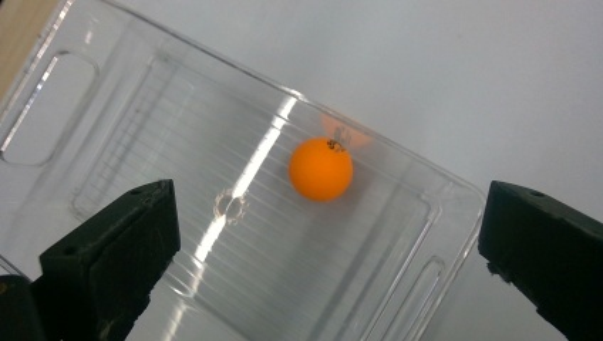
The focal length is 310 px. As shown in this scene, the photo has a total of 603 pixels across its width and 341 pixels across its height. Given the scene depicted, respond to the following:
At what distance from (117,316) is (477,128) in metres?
0.223

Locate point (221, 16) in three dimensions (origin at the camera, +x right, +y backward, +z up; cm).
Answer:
(-6.7, -25.6, 12.9)

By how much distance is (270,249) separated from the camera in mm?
226

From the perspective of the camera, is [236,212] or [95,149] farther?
[95,149]

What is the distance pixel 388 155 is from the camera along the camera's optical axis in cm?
21.8

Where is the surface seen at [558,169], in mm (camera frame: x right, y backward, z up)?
(166, -198, 1)

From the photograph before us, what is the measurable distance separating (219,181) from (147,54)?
0.132 metres

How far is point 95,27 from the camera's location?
280mm

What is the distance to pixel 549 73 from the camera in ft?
0.672

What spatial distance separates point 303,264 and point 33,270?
236 millimetres

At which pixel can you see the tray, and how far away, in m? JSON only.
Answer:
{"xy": [144, 107], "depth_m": 0.257}

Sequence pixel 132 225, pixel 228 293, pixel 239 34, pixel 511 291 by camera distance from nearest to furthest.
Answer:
pixel 132 225 < pixel 511 291 < pixel 228 293 < pixel 239 34

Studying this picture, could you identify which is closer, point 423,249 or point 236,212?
point 423,249

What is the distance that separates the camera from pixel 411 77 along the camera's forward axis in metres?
0.221

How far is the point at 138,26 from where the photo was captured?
27.1 centimetres

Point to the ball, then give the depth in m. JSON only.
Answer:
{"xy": [320, 169], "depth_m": 0.182}

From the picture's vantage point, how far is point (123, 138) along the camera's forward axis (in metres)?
0.258

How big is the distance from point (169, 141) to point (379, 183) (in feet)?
0.547

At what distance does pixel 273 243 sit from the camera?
0.741ft
